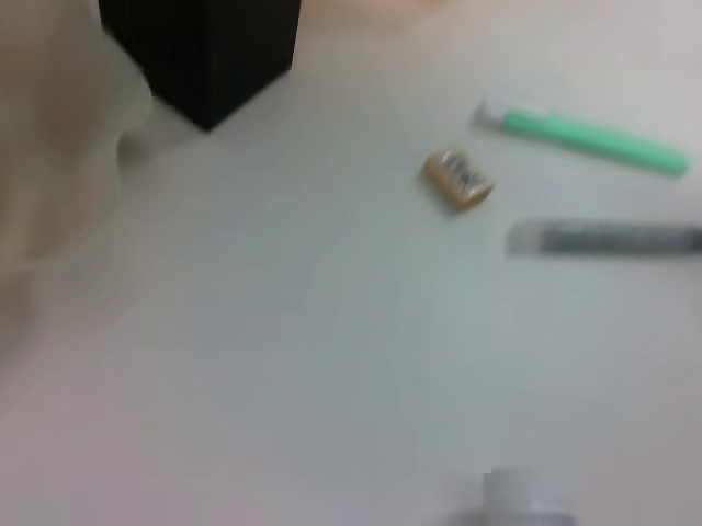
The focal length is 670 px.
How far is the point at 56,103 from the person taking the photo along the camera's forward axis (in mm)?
313

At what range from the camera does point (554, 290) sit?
33.7 cm

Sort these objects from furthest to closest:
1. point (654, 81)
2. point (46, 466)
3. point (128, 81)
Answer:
point (654, 81)
point (128, 81)
point (46, 466)

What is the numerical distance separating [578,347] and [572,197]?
0.301 ft

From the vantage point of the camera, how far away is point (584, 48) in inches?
17.29

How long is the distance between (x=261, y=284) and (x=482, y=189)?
0.411 feet

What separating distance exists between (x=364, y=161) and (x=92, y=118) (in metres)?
0.136

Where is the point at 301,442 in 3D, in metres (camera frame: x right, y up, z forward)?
(-0.017, -0.073, 0.276)

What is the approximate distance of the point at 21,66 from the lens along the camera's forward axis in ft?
1.041

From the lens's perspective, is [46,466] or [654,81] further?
[654,81]

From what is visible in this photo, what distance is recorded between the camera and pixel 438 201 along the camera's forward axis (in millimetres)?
352

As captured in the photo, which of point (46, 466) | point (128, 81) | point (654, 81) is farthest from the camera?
point (654, 81)

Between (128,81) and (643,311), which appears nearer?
(128,81)

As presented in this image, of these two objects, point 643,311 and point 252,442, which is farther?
point 643,311

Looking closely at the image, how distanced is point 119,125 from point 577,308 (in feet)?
0.756

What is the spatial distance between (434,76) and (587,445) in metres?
0.225

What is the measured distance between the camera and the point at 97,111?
295 millimetres

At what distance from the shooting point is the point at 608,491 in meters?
0.290

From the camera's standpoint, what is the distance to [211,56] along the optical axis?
0.301 meters

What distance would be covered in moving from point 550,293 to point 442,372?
75 mm

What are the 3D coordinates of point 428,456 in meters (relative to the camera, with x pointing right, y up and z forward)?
(0.036, -0.080, 0.283)

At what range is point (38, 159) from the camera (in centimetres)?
31.1

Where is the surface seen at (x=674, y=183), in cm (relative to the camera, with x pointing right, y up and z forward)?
(19.1, 4.8, 39.1)
